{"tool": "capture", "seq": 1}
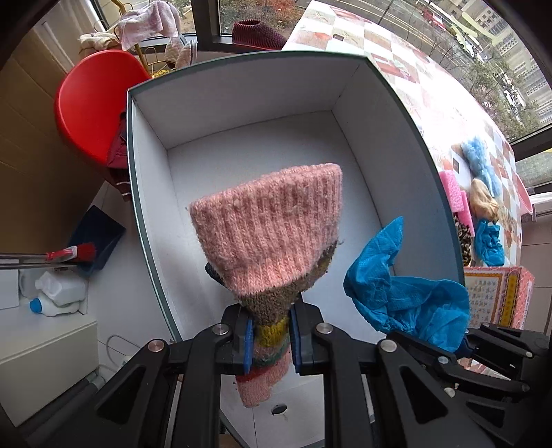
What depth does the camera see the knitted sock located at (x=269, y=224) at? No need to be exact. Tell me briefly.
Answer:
Estimated at 0.09 metres.
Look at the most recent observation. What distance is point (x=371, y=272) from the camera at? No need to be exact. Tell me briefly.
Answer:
Around 0.11 metres.
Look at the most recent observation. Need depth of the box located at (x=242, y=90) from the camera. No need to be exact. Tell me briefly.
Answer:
It's 0.15 metres away.
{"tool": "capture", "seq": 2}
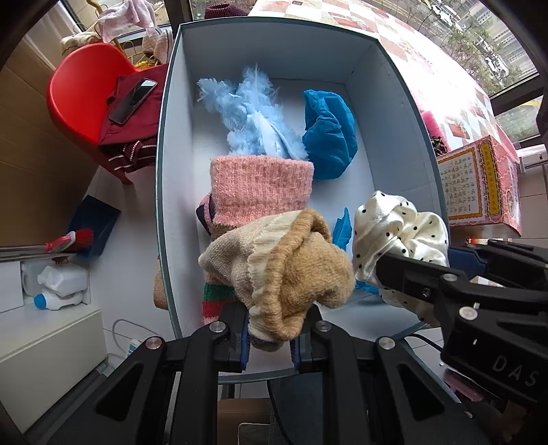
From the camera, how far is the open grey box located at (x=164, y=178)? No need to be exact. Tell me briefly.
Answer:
Roughly 0.11 metres.
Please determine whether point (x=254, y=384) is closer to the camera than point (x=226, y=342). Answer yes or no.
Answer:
No.
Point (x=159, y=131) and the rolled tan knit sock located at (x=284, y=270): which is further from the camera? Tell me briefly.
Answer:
Point (x=159, y=131), it's more distant.
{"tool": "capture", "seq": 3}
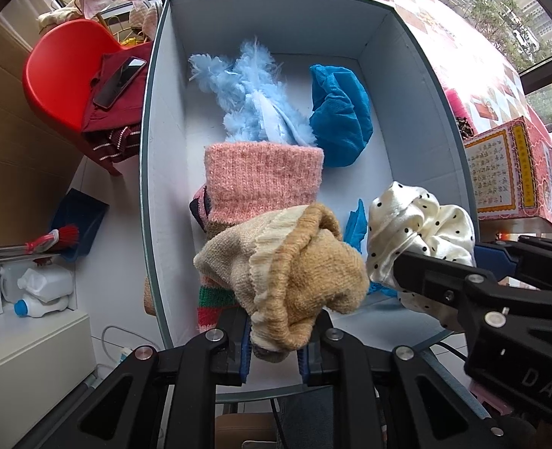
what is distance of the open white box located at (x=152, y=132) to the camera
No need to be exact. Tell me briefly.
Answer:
About 0.11 metres.
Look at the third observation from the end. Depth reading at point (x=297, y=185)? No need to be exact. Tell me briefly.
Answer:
0.09 metres from the camera.
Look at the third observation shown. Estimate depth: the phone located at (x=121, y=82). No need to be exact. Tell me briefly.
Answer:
Maybe 0.41 metres.
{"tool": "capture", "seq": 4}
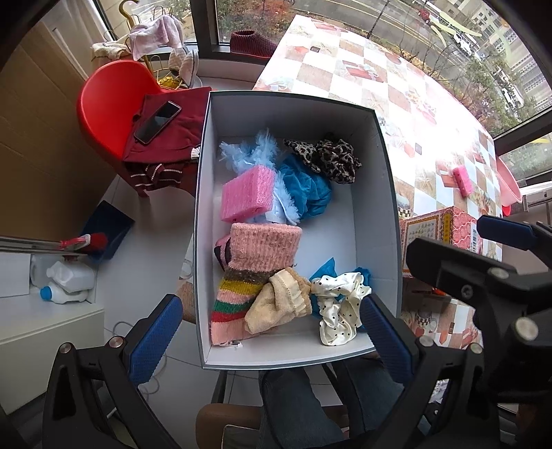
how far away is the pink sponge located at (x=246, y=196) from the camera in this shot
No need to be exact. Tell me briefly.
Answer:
I'd say 0.21 metres.
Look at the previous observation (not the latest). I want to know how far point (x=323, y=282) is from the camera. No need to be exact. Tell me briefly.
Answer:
0.07 metres.
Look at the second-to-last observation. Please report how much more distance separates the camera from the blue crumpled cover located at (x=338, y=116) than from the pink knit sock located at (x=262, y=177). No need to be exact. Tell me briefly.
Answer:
Looks like 0.02 metres.
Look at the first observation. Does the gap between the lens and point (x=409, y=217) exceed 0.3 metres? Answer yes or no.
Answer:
No.
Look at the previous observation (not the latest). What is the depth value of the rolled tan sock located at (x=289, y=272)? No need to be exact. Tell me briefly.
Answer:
0.07 metres.
